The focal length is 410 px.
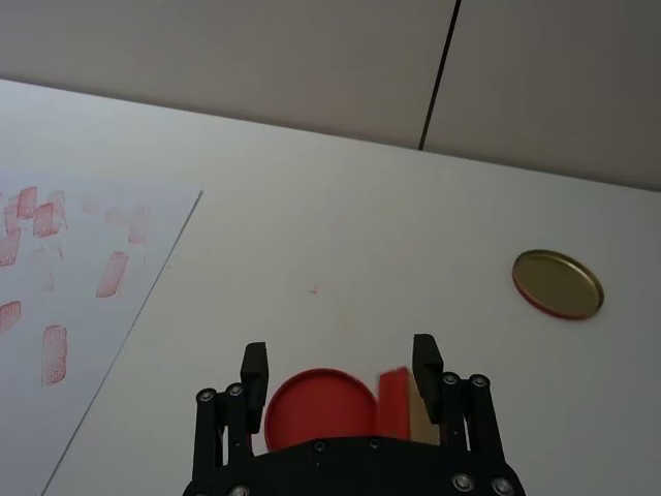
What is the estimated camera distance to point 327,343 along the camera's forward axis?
0.892 ft

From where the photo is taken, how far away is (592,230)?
36.6 cm

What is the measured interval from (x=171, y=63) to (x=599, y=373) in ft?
1.527

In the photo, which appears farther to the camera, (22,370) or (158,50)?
(158,50)

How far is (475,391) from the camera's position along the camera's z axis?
0.459ft

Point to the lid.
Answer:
(558, 284)

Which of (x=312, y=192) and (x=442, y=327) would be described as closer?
(x=442, y=327)

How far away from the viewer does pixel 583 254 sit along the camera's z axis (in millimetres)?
346

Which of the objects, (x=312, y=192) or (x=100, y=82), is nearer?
(x=312, y=192)

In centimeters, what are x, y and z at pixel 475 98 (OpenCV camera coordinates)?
(14.1, -14.5, 39.1)

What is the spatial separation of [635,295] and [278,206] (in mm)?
300

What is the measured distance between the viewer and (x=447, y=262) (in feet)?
1.074

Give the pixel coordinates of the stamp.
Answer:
(398,404)

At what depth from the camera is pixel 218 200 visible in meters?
0.352

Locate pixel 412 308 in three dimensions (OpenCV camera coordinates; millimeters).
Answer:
(61, 44, 296)

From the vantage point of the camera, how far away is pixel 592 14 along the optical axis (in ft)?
1.073

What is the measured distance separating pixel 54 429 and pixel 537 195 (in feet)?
1.378

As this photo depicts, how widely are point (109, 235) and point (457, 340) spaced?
0.896ft

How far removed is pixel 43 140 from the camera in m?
0.384
